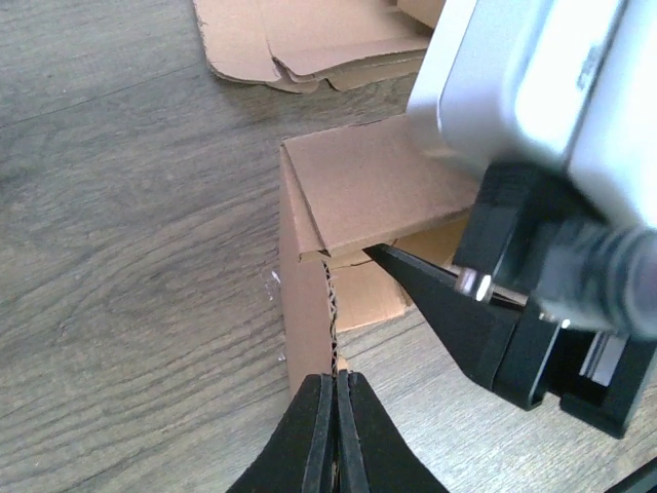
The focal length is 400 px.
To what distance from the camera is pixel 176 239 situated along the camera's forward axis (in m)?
0.326

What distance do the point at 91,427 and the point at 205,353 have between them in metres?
0.091

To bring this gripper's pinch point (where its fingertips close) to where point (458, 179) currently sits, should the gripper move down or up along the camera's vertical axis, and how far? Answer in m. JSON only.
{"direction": "up", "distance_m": 0.063}

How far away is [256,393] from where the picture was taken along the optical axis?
0.301m

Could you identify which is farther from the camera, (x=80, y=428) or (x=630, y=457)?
(x=630, y=457)

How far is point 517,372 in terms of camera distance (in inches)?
3.80

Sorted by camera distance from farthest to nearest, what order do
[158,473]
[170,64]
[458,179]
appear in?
[170,64]
[158,473]
[458,179]

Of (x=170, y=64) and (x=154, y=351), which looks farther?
(x=170, y=64)

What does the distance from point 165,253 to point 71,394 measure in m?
0.120

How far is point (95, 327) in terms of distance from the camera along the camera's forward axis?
11.81 inches

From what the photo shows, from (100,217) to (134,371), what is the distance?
127 mm

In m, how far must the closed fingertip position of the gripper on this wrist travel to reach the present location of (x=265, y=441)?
0.229

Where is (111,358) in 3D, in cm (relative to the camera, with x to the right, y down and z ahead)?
(-16.4, 8.1, 29.5)

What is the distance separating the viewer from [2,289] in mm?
299

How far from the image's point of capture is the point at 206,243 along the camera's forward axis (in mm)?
328

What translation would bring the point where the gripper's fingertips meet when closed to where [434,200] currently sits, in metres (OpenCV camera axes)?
(0.038, -0.053, 0.056)

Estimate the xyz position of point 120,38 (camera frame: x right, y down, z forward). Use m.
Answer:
(-0.199, -0.198, 0.373)

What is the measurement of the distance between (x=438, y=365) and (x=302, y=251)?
225 millimetres

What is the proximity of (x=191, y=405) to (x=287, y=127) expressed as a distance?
24.5 cm

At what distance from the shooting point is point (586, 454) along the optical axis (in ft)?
1.044

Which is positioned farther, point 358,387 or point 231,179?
point 231,179

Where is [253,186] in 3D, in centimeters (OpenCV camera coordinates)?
(-6.9, -5.5, 34.7)

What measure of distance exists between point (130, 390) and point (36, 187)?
0.601 ft

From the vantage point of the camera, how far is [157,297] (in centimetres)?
31.1

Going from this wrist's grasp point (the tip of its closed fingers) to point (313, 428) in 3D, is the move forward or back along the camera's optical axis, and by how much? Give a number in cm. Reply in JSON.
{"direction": "back", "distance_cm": 3.0}

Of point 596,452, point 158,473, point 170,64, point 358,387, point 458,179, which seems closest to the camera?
point 358,387

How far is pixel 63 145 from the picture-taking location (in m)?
0.337
